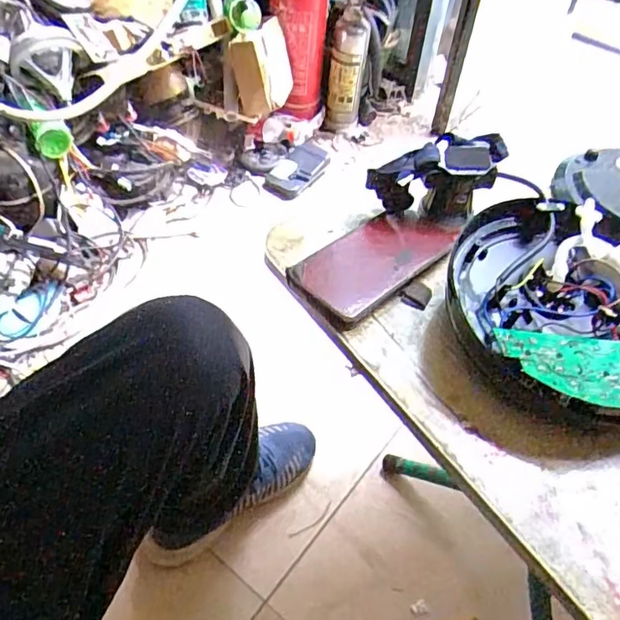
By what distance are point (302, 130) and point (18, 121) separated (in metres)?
0.734

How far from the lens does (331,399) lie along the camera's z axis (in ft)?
3.396

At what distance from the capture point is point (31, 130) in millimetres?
1003

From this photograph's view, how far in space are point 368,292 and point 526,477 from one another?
0.645ft

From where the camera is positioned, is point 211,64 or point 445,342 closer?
point 445,342

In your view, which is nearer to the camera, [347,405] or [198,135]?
[347,405]

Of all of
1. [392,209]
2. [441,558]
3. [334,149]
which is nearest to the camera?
[392,209]

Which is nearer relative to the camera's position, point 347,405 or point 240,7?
point 347,405

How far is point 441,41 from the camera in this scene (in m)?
1.600

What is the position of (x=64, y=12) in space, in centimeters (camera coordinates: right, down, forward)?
(-48.5, -58.6, 105.9)

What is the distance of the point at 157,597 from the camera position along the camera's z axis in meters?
0.738

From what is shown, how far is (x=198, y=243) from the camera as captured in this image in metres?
1.226

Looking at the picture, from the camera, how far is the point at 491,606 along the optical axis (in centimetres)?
76.2

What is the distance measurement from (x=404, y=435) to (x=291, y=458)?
0.212 metres

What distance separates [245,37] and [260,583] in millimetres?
1087

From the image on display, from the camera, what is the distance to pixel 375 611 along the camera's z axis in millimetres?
751

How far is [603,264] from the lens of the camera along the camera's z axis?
1.508 feet

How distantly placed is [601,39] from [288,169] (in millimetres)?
1462

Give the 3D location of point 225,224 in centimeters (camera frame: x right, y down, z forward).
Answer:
(-19.7, -20.1, 125.3)

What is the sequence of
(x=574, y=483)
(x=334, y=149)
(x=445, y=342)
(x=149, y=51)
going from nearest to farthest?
(x=574, y=483) → (x=445, y=342) → (x=149, y=51) → (x=334, y=149)

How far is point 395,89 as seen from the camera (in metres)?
1.584

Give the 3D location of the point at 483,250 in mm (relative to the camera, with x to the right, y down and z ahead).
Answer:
(159, -54, 491)

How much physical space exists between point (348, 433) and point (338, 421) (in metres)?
0.031
